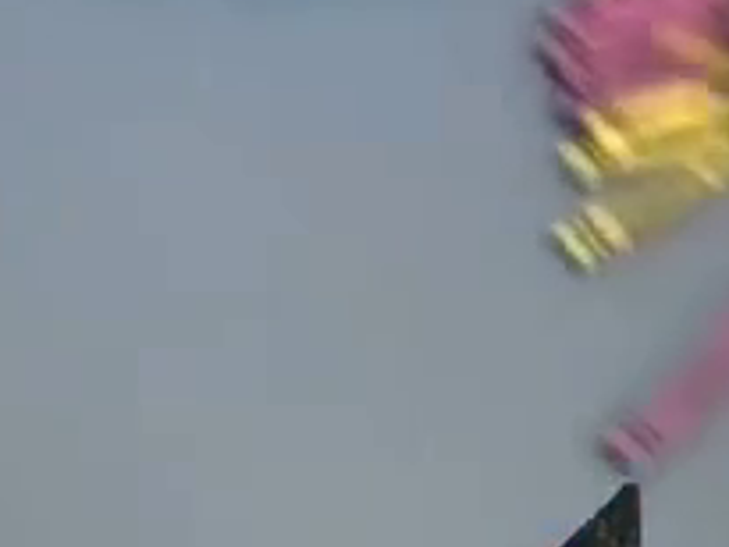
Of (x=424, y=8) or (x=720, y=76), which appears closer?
(x=720, y=76)

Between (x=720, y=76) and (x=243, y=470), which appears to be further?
(x=720, y=76)

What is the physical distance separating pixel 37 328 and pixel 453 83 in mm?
139

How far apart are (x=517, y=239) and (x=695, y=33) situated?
91 mm

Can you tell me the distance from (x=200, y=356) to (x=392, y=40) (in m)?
0.120

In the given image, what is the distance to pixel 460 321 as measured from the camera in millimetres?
317

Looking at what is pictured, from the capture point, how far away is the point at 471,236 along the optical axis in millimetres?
331

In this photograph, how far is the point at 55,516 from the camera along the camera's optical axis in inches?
12.01

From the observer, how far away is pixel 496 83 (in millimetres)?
359

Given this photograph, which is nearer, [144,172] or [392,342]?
[392,342]

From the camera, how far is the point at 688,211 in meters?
0.325

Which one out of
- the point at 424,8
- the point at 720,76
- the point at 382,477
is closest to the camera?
the point at 382,477

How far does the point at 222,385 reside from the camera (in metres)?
0.318

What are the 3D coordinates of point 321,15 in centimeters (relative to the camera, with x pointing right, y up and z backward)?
(-1.2, 8.2, -38.1)

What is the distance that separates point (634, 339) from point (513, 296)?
0.036 meters

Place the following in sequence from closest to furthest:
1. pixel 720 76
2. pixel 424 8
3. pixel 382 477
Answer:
1. pixel 382 477
2. pixel 720 76
3. pixel 424 8

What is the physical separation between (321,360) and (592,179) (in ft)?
0.304

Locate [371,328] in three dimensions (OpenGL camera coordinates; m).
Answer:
(0.003, -0.015, -0.320)

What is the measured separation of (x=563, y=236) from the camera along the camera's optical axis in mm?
323

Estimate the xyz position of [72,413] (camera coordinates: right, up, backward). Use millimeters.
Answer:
(-73, -37, -320)

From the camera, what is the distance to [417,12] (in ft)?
1.238

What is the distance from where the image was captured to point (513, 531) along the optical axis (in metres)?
0.285

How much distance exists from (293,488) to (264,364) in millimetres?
37
